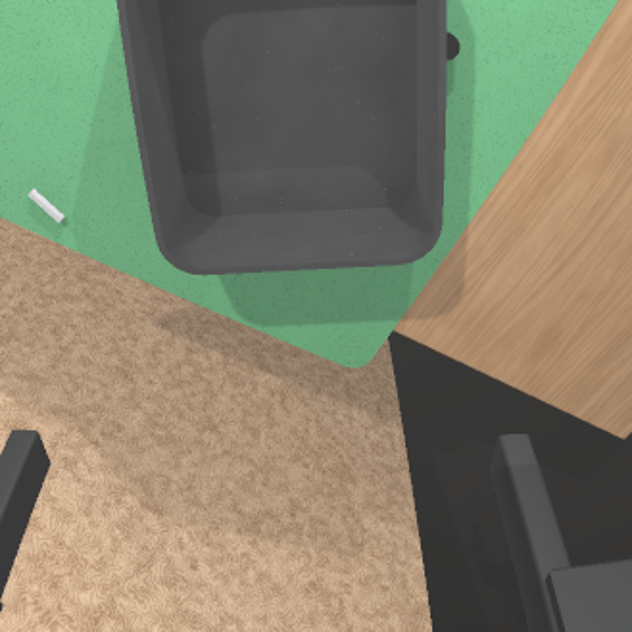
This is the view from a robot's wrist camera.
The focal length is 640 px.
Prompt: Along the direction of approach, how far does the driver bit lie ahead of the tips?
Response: Approx. 0.327 m.

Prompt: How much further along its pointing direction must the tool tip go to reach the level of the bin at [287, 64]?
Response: Approx. 0.331 m.

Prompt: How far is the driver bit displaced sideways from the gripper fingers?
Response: Left by 0.190 m.

